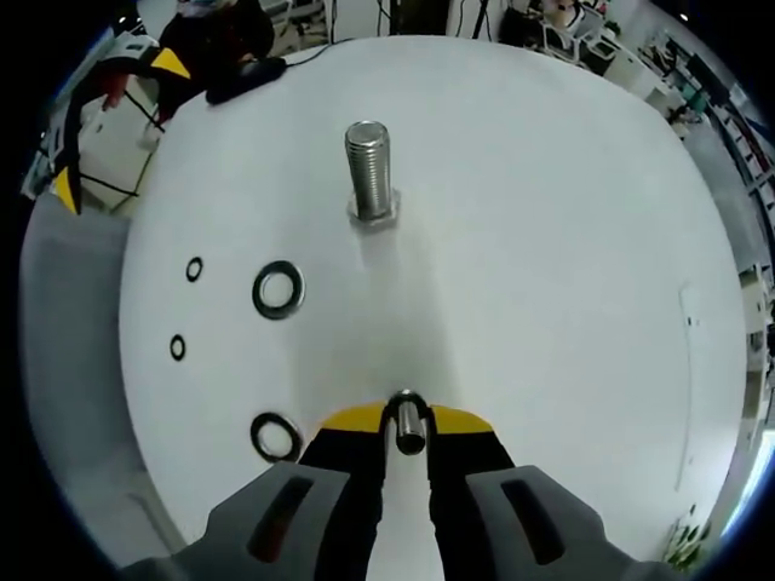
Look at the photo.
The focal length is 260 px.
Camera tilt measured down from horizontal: 76°
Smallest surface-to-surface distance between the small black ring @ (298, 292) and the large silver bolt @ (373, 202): 4.3 cm
